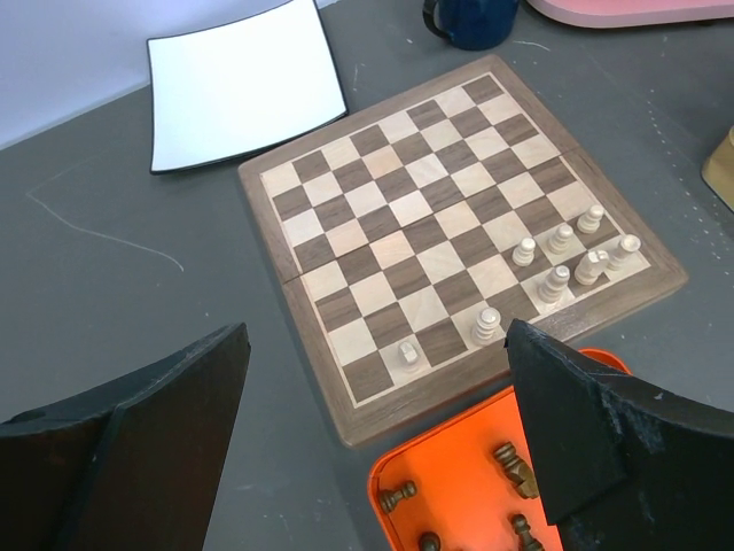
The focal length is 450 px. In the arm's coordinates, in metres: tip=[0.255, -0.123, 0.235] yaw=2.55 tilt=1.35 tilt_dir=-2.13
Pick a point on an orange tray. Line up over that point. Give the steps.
Orange tray: pixel (459, 483)
Going straight down, the gripper lands at: (417, 430)
Offset right in the picture ≈ 0.029 m
Offset up in the picture ≈ -0.037 m
Picture right, in the arm's axes = (cos(yaw), sin(yaw)) = (cos(2.55), sin(2.55)) = (-0.830, 0.558)
Picture up, in the arm's axes = (-sin(yaw), cos(yaw)) = (-0.558, -0.830)
Move = offset right × picture right + offset up × picture up = 0.029 × (-0.830, 0.558) + (-0.037) × (-0.558, -0.830) = (-0.003, 0.047) m
Target = tip + move = (0.255, -0.123) + (-0.003, 0.047) = (0.252, -0.076) m
Length of the move = √((-0.003)² + 0.047²) = 0.047 m
Lined up already (within 0.02 m)? 0.047 ≥ 0.02, so no
